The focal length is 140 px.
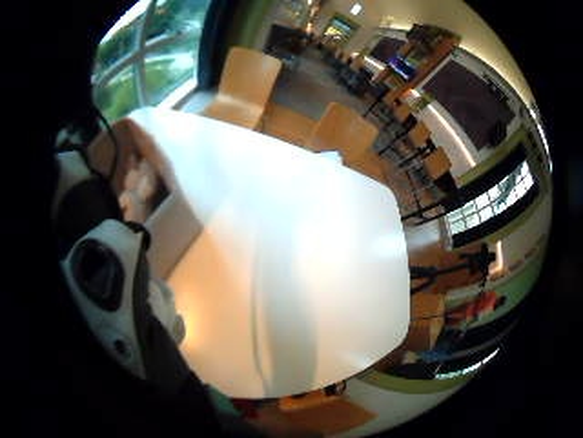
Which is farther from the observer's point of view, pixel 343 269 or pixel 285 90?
pixel 285 90

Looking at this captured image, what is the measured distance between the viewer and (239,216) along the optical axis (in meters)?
0.31

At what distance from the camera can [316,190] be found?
0.41 m

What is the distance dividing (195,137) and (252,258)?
40.1 cm

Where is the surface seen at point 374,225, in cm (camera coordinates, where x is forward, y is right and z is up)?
(44.9, 28.1, -5.3)

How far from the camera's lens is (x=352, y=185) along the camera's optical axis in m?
0.48

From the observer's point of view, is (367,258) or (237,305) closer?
(237,305)

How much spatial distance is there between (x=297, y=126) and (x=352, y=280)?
1679 millimetres

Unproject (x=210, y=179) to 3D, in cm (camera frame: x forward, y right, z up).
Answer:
(30.8, -21.6, 7.8)

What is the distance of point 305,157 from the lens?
45.3cm

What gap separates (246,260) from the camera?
27.8 cm

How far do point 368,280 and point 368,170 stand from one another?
1.86 meters

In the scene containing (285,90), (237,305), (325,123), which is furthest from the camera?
(285,90)

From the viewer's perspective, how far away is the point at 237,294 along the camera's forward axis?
0.24 metres

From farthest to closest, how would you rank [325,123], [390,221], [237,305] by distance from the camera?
[325,123] > [390,221] > [237,305]

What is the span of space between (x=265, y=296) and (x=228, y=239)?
146mm

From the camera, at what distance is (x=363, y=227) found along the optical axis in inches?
16.77

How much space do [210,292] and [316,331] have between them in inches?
9.98

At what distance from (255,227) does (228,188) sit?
0.12m

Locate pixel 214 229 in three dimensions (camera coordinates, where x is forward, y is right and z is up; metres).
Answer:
(0.276, -0.182, -0.041)

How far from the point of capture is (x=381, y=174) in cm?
193.7

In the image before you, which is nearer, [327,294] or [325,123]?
[327,294]

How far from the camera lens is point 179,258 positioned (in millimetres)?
225
